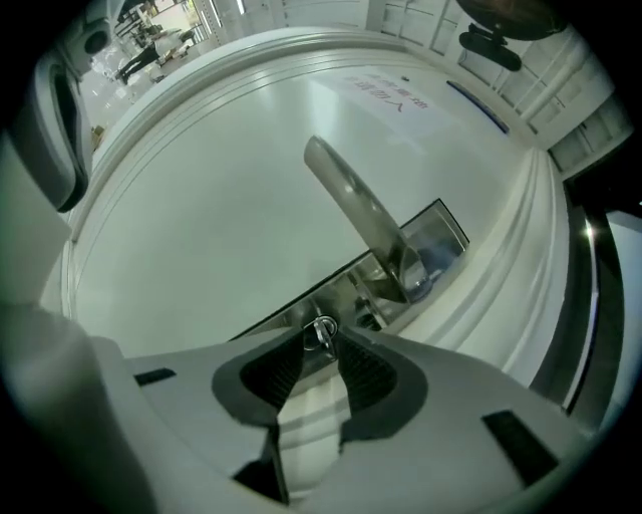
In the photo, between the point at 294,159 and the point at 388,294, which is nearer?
the point at 388,294

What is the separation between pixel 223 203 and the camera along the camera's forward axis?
16.3cm

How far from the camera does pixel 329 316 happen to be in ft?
0.410

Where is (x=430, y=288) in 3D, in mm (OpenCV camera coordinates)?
(69, 21, 83)

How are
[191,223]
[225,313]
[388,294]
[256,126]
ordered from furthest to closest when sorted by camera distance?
1. [256,126]
2. [191,223]
3. [225,313]
4. [388,294]

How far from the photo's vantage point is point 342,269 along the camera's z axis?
0.143 metres

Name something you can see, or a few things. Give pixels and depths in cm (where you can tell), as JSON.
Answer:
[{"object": "metal lock plate", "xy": [440, 236], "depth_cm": 14.4}, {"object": "ring", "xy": [322, 330]}, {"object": "silver lever handle", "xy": [362, 216], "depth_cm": 9.1}]

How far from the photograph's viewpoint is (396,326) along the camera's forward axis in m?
0.124

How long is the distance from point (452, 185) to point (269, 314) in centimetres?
28.5

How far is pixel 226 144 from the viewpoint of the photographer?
7.38 inches

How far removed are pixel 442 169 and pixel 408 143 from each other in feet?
0.209

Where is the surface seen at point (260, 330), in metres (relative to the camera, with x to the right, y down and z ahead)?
(-0.057, 0.071, 0.127)

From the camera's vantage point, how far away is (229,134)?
7.61 inches

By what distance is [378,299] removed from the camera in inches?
5.00

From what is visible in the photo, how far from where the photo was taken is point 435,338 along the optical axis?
0.099m

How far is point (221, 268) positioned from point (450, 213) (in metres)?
0.280

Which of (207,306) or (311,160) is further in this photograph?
(207,306)

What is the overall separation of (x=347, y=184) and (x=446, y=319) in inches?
5.43
